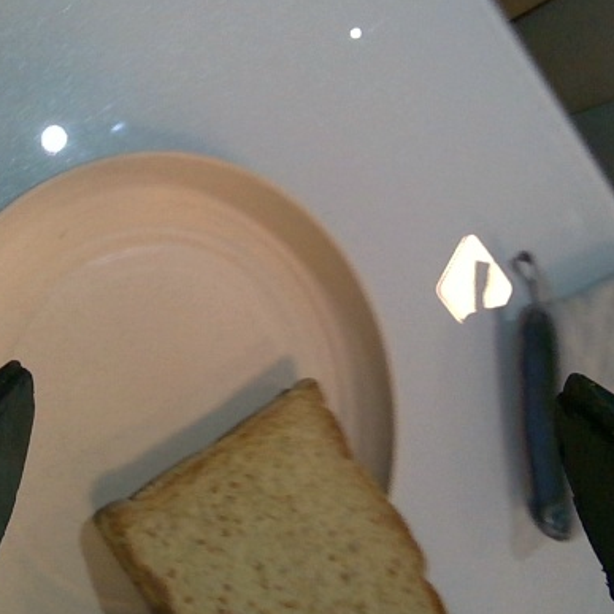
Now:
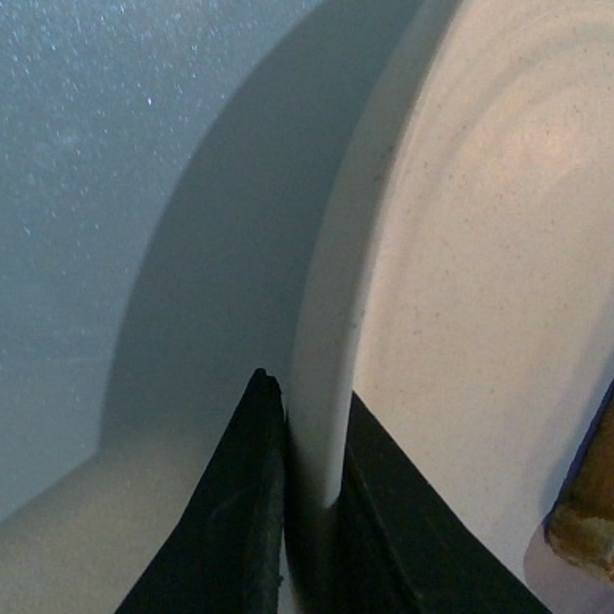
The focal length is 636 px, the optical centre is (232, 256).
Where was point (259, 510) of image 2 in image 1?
on the gripper
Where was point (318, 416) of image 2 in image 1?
on the gripper
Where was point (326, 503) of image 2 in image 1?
on the gripper
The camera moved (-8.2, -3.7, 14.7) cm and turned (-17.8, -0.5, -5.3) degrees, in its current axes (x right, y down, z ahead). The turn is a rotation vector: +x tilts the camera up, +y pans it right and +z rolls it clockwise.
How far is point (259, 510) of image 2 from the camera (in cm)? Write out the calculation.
Match in image 1: it moves with the camera, so can't triangulate
Depth by eye ≈ 6.8 cm
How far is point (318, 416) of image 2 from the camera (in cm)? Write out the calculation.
Match in image 1: it moves with the camera, so can't triangulate
Depth by eye ≈ 8.1 cm
